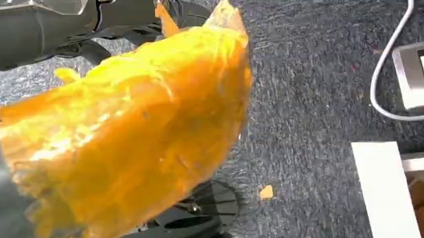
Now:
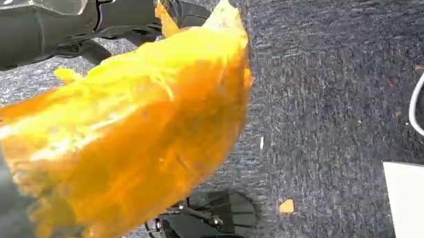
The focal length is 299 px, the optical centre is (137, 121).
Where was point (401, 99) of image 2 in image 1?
[363, 82]
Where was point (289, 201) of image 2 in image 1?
[269, 187]
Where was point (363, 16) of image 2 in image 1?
[323, 6]
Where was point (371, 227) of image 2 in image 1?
[344, 205]
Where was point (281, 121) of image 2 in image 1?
[256, 111]
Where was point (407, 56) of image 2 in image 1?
[366, 42]
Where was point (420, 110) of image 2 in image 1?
[380, 91]
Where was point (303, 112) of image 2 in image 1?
[276, 100]
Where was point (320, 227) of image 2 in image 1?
[298, 209]
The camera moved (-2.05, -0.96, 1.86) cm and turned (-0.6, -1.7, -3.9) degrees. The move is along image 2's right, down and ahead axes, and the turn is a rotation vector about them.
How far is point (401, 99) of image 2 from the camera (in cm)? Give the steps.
In image 1: (363, 82)
Lens distortion: too large to triangulate
Estimated depth ~ 49.7 cm
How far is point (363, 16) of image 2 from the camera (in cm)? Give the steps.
In image 1: (323, 6)
Lens distortion: small
Without the rotation = (323, 6) rotated by (0.6, 1.7, 3.9) degrees = (344, 14)
Shift in x = 344 - 363 = -19 px
Pixels from centre = 344 - 137 = 207 px
Depth = (focal length * move right - pixels from centre * move ahead) / shift = (299 * (-2.05) - 207 * 1.86) / (-19) = (-612.95 - 385.02) / (-19) = -997.97 / (-19) = 52.5 cm
